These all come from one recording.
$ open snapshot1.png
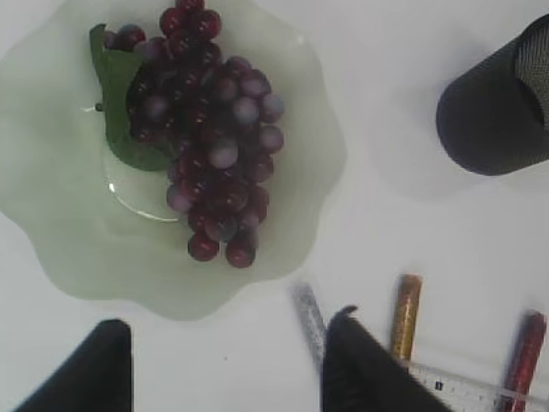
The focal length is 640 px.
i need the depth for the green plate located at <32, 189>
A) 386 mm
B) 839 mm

A

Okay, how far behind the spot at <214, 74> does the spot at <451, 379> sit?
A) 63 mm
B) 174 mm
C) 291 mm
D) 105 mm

A

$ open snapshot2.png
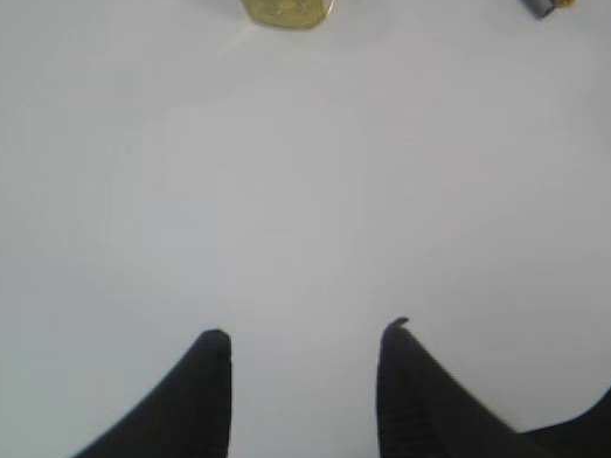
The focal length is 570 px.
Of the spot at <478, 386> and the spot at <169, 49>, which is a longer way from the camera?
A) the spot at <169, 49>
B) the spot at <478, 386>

A

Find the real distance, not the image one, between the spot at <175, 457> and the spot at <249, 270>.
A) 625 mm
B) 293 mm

B

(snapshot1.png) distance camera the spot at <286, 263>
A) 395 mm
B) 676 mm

A

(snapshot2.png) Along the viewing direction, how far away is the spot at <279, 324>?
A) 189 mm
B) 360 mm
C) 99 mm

B

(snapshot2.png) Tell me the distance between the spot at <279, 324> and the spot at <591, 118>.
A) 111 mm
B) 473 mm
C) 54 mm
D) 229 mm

D

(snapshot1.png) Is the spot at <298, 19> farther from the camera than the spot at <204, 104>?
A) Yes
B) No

A

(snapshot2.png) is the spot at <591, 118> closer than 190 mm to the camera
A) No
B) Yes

A

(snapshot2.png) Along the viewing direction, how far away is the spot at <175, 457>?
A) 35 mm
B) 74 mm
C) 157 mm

B

